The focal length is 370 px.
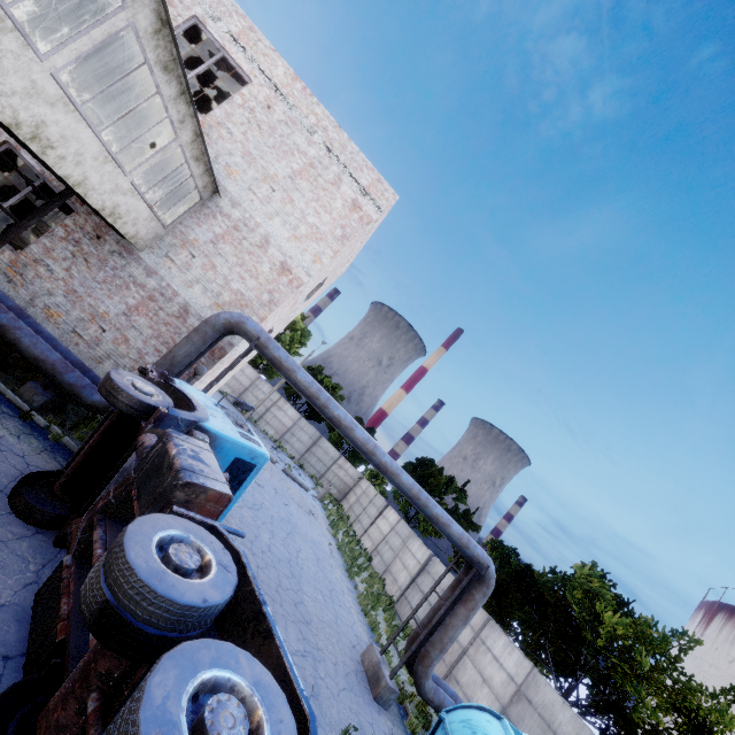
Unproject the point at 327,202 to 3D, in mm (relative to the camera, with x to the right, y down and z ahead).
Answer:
(-1400, -5823, 12984)

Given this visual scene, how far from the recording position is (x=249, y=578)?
408cm

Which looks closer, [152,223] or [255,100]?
[152,223]

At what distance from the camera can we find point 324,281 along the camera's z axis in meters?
18.5

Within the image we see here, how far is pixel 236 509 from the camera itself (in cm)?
1428

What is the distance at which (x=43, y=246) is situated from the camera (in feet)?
35.4

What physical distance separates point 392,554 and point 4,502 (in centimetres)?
2309

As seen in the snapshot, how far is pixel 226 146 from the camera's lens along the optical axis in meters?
12.1

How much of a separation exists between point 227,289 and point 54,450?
20.8 feet

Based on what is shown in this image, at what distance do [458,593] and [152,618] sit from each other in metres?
11.1

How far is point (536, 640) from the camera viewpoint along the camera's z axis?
709 inches

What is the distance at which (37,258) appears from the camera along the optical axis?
10.8 m

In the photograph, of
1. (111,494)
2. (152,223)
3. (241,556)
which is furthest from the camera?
(152,223)

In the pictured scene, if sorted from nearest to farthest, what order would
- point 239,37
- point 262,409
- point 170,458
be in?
point 170,458, point 239,37, point 262,409

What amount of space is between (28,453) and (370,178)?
12.6 metres

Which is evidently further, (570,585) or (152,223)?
(570,585)

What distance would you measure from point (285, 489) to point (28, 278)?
17.4 metres

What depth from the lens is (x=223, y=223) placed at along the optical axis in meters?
12.1

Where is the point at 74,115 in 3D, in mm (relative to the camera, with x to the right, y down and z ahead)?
(-5006, -4301, 6270)

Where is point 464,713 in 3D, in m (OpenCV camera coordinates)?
(2.12, 7.57, 8.04)

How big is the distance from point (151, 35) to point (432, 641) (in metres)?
16.4

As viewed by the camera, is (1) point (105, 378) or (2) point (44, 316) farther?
(2) point (44, 316)

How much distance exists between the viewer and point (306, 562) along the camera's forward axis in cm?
1577
